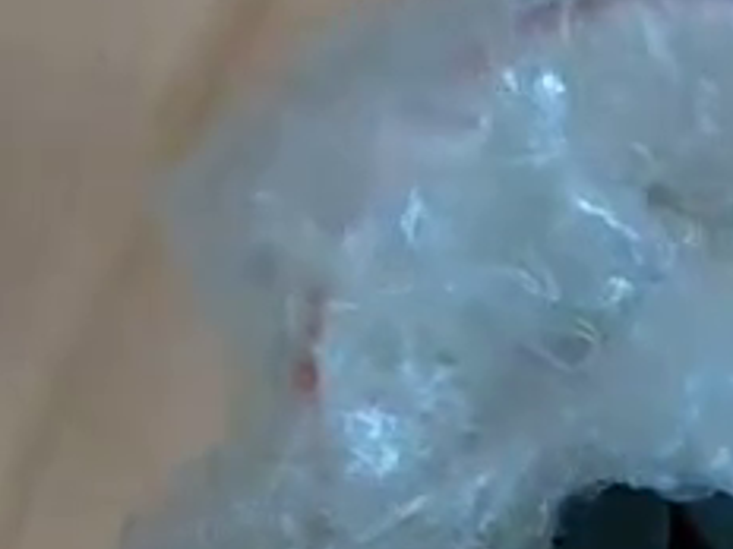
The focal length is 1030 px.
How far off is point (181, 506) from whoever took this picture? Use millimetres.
Close to 185 mm.
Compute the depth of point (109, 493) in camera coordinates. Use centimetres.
Estimated at 18.6 cm.
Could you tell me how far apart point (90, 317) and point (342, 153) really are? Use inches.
That's roughly 3.7 in.
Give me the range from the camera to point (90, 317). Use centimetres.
That's 19.4 cm.
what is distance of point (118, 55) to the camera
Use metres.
About 0.206 m.
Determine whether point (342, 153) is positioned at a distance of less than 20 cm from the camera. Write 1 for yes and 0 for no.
1
